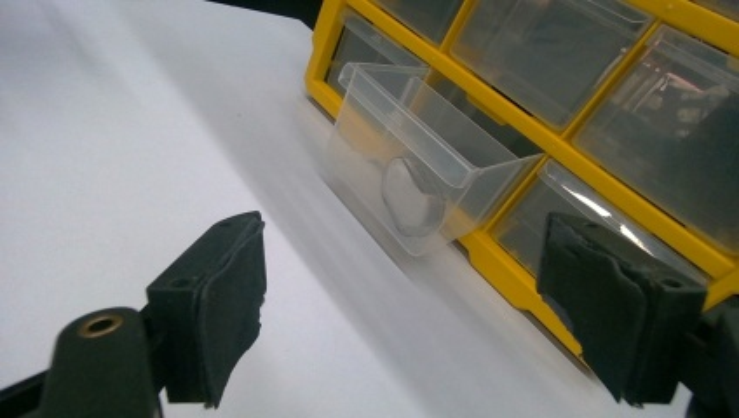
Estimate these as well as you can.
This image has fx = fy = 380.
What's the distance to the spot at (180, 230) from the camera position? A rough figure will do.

0.23 m

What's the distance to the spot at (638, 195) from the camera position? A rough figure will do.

0.24 m

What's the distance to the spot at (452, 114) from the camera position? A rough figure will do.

0.29 m

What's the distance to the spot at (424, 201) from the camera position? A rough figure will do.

0.24 m

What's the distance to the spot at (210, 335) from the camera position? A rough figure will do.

0.07 m

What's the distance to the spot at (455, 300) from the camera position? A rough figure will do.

0.28 m

